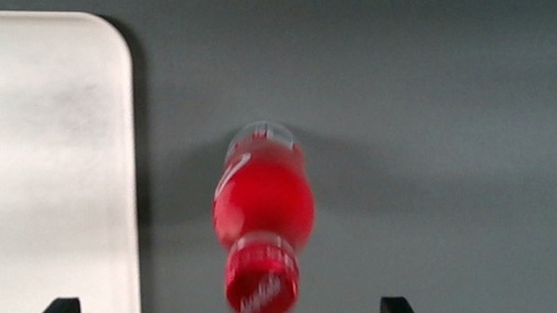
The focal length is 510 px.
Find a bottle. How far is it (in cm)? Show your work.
Pixel: (264, 205)
Endpoints: (213, 222), (311, 222)
Span in pixels = 311 − 213 = 98 px
Actual span ≈ 4.6 cm
Distance = focal length × actual span / span in pixels = 510 × 4.6 / 98 = 23.9 cm
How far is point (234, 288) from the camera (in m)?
0.18
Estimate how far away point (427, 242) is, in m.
0.37
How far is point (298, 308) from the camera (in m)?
0.38
